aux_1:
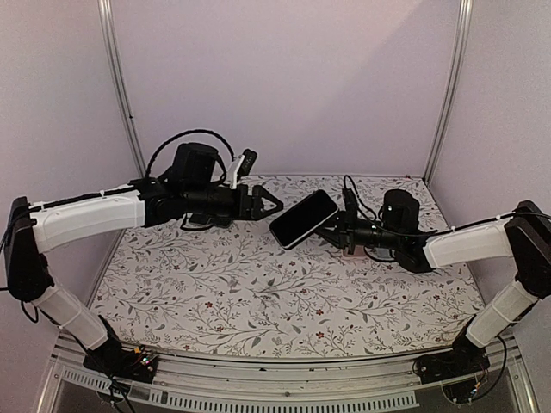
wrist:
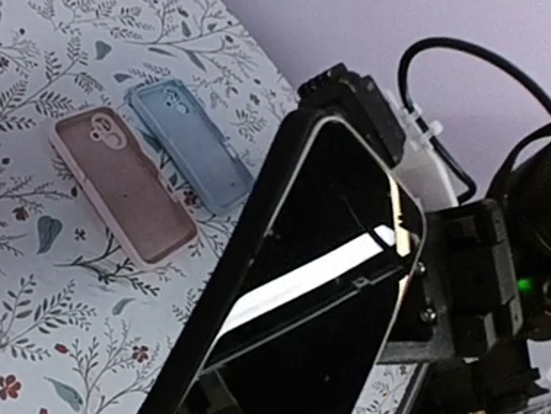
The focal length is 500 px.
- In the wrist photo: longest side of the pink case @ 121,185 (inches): 6
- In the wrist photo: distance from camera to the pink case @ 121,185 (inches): 17
